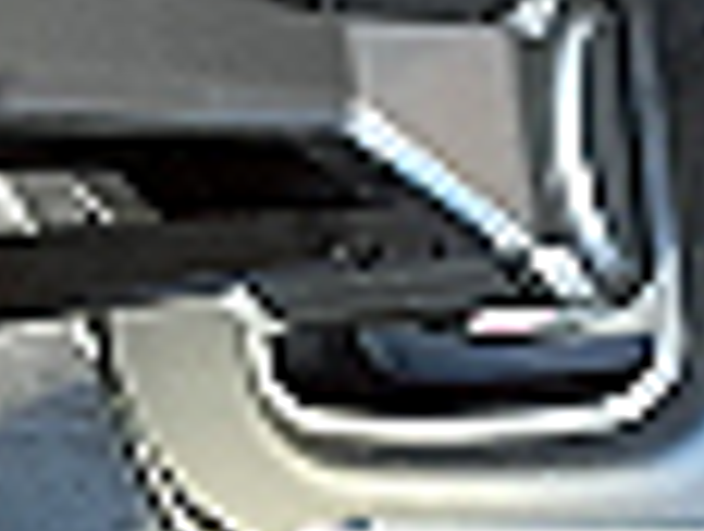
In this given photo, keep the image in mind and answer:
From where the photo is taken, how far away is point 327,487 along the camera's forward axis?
0.526 meters

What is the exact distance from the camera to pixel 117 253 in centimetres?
25.7

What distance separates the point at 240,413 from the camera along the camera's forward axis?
1.846 ft

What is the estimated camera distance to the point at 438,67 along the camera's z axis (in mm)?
338

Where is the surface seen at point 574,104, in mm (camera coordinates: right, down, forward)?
(78, -56, 374)

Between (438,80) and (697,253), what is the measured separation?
0.494ft

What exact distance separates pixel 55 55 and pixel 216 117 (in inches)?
2.00

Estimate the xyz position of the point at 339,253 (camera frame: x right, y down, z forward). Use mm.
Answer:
(-2, -3, 321)

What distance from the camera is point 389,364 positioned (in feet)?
1.795

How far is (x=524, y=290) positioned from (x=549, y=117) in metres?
0.066

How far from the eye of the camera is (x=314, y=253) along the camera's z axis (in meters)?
0.311

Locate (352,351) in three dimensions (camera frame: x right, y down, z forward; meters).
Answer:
(0.002, 0.044, 0.551)

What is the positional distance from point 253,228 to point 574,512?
0.230 m

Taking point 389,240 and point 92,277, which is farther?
point 389,240

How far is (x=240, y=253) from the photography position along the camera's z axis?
28.6 centimetres

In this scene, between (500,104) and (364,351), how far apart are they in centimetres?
22.5

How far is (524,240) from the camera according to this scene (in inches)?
14.22

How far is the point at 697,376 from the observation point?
1.381ft

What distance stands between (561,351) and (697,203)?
0.105m
